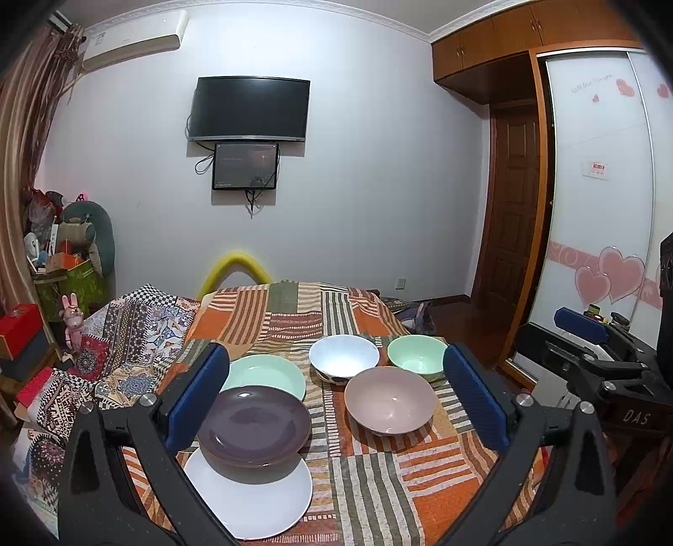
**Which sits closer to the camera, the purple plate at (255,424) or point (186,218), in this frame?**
the purple plate at (255,424)

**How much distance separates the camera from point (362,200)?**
1.8 metres

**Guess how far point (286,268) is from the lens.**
1.8 metres

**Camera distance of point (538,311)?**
1.1 metres

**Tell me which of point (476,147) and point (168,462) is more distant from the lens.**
point (476,147)

